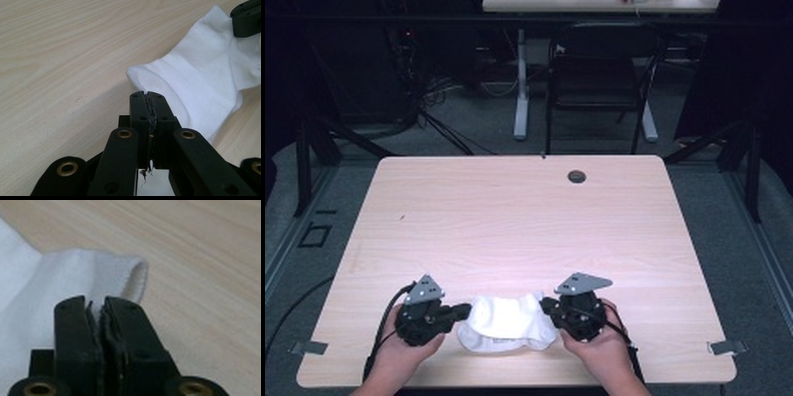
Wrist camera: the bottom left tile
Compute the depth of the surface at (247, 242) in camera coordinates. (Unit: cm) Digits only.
22.0
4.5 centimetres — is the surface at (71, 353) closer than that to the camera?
No.
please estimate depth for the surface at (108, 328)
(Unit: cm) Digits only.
9.3
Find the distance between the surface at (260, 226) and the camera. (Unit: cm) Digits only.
22.7
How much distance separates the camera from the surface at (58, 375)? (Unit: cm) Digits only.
7.4
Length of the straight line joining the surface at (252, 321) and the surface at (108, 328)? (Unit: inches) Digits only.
4.6
